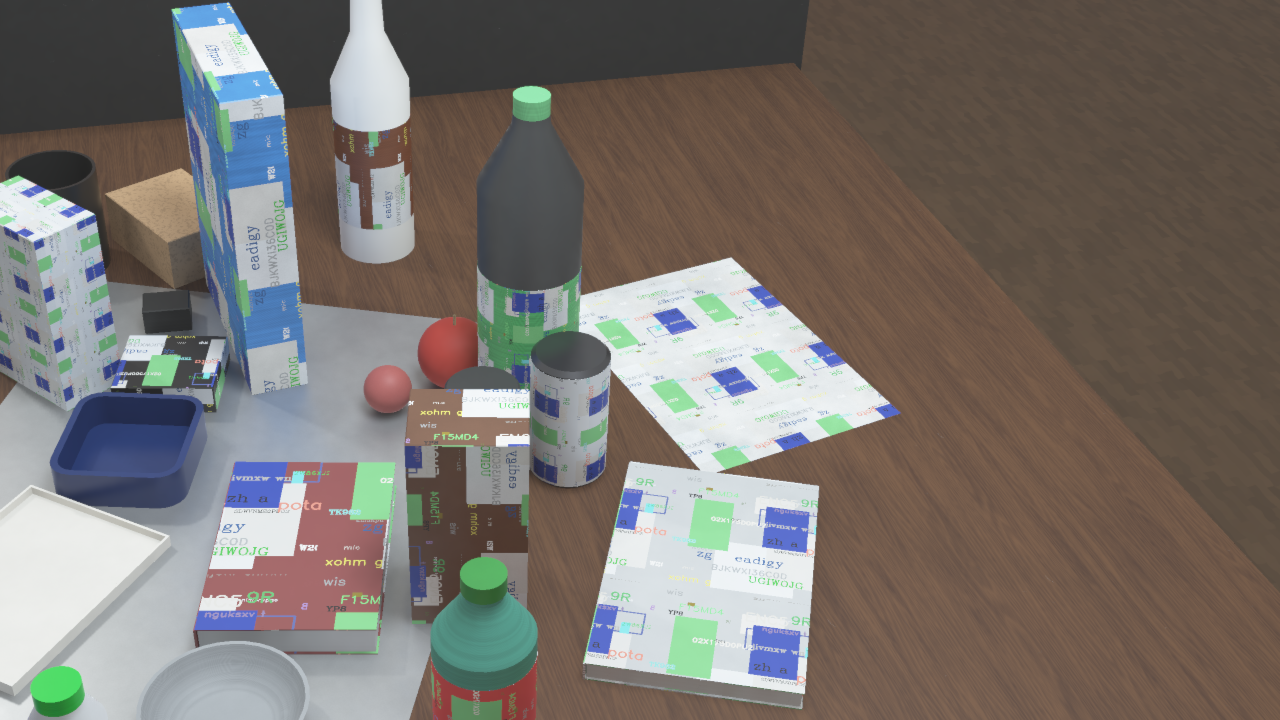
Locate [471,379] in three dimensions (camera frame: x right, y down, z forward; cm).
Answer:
(-13.6, 1.6, 125.9)

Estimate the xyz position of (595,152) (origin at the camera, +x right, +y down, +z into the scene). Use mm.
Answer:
(-52, -242, 1816)

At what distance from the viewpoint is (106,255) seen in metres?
1.555

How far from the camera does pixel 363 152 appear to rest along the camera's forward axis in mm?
1521

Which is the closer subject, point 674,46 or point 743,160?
point 743,160

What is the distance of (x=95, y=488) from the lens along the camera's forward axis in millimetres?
1260

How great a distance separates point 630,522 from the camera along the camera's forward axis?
1.265 m

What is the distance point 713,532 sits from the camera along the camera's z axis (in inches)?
49.61

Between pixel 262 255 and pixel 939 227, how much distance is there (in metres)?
0.761

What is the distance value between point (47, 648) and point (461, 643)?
1.164 feet

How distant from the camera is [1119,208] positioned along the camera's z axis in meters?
3.048

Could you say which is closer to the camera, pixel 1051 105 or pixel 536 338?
pixel 536 338

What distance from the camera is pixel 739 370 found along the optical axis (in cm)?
147.5

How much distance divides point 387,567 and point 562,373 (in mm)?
206

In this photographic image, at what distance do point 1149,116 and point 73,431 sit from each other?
2687 mm

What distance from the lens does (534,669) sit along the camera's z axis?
102.0 centimetres

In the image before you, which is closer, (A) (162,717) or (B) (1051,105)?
(A) (162,717)
